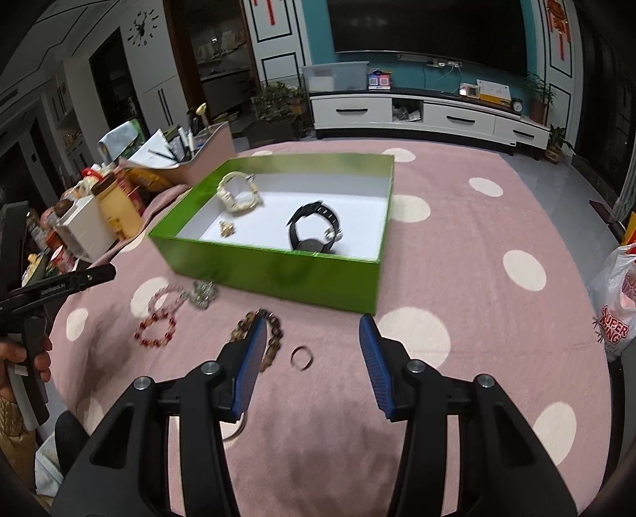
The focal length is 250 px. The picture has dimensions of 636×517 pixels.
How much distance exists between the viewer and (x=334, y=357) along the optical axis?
201mm

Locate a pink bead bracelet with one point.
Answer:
[165,298]

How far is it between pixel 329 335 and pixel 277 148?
0.488 m

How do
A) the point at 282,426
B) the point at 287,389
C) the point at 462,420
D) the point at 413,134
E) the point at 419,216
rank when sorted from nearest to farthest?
the point at 462,420, the point at 282,426, the point at 287,389, the point at 419,216, the point at 413,134

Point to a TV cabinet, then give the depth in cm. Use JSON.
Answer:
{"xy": [429, 115], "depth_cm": 142.1}

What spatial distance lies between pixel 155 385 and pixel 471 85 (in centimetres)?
230.9

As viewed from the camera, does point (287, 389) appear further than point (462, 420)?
Yes

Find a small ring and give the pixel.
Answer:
(302,357)

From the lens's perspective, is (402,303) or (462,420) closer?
(462,420)

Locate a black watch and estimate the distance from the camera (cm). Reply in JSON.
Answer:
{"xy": [314, 227], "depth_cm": 32.5}

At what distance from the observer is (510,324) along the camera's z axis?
7.19 inches

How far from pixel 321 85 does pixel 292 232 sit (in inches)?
68.03

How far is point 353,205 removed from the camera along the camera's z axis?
13.69 inches

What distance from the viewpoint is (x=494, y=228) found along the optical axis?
0.912 ft

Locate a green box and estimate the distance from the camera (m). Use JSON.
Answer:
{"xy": [278, 271], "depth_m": 0.214}

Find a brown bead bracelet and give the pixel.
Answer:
(276, 337)

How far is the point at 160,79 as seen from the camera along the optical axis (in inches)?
69.09

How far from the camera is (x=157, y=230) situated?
26.7cm

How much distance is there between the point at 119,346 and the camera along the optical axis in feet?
0.740

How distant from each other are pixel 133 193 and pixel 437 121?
186.3cm

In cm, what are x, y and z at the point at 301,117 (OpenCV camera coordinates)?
(-11.0, -114.8, 176.3)

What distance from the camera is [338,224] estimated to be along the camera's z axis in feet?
0.820

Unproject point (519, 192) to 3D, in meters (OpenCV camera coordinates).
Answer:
(0.391, -0.125, 0.332)
